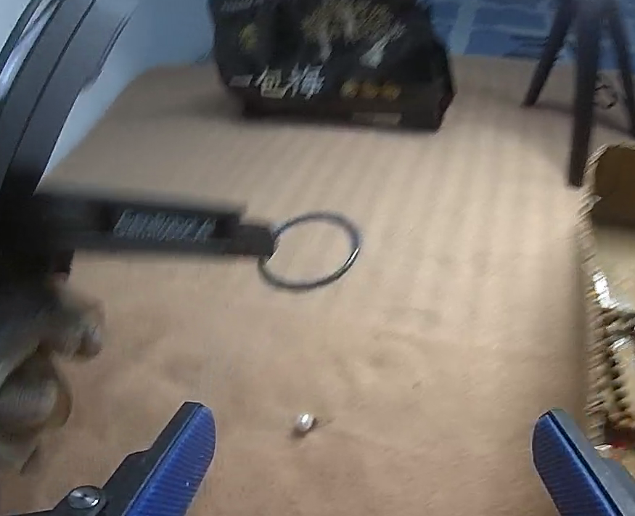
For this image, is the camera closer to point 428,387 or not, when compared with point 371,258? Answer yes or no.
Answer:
yes
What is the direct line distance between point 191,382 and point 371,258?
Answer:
14 centimeters
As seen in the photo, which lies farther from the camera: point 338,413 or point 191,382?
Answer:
point 191,382
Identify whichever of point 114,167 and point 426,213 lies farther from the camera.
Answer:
point 114,167
